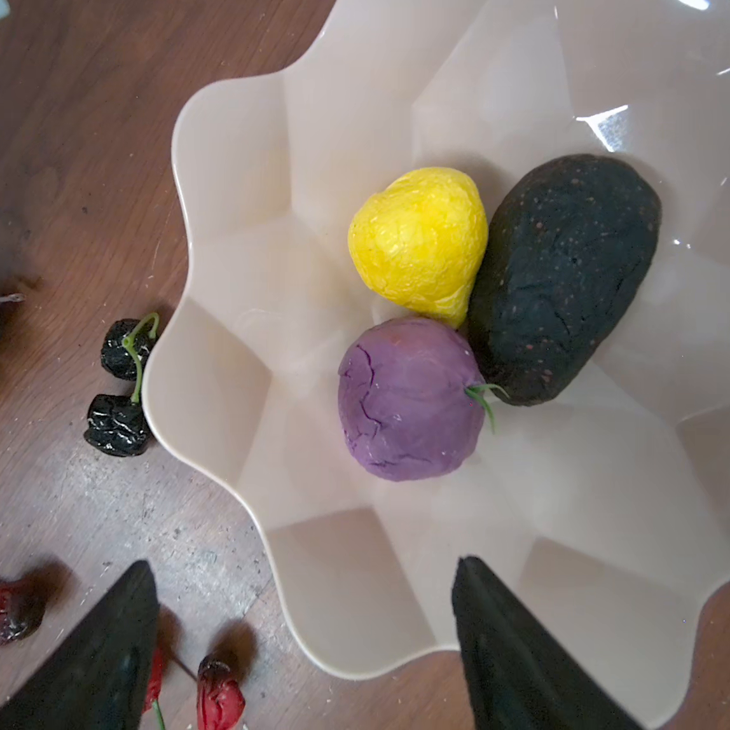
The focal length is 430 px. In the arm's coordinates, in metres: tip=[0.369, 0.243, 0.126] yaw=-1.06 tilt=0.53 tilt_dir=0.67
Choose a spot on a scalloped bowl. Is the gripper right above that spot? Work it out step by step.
Scalloped bowl: at (248, 231)
Where the gripper would land: (321, 481)
Offset right in the image ≈ -0.028 m
Offset up in the image ≈ 0.095 m
Image right, in the arm's axes = (cos(yaw), sin(yaw)) = (cos(-1.06), sin(-1.06)) = (0.489, -0.872)
Image up, in the arm's axes = (-sin(yaw), cos(yaw)) = (0.872, 0.489)
Move = offset right * image right + offset up * image up = -0.028 * (0.489, -0.872) + 0.095 * (0.872, 0.489) = (0.069, 0.071) m
New position = tip + move = (0.369, 0.243) + (0.069, 0.071) = (0.438, 0.314) m
Distance to move = sqrt(0.069^2 + 0.071^2) = 0.099 m
Lined up (within 0.02 m)? 0.099 >= 0.02, so no
